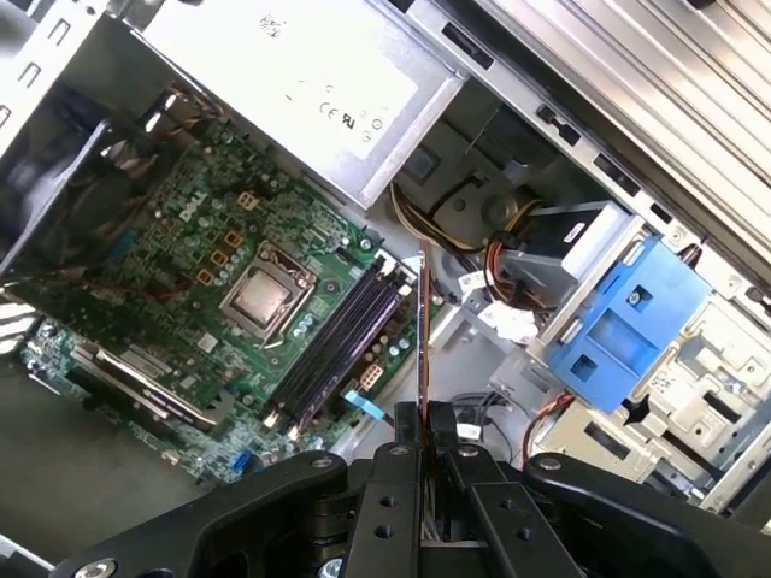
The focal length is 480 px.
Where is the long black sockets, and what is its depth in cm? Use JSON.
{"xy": [341, 344], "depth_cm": 37.4}
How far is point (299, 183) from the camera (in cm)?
36.8
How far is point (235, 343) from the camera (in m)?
0.378
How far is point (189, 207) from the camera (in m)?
0.362
